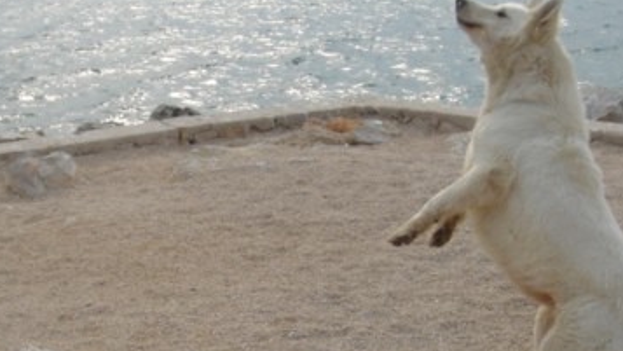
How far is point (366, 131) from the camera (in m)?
9.867
